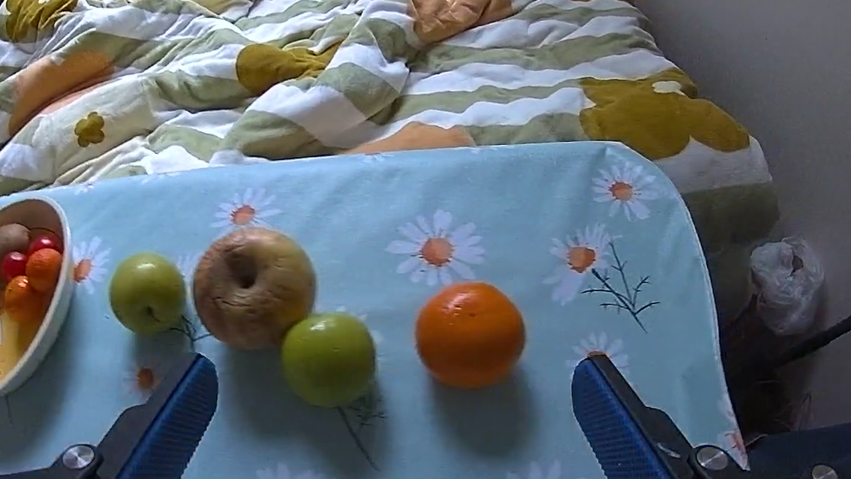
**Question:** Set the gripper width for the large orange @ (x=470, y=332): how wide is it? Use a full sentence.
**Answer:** The width of the large orange @ (x=470, y=332) is 5.7 centimeters.

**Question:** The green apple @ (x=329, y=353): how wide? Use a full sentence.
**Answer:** The breadth of the green apple @ (x=329, y=353) is about 4.8 centimeters.

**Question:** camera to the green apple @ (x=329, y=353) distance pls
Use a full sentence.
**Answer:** From where the picture was taken, the green apple @ (x=329, y=353) is about 22.3 centimeters away.

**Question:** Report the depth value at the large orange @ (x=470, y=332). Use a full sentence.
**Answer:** The large orange @ (x=470, y=332) sits 22.4 centimeters from the camera.

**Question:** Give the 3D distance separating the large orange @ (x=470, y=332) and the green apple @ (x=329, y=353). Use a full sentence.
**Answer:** The segment joining the large orange @ (x=470, y=332) and the green apple @ (x=329, y=353) has a length of 7.1 centimeters.

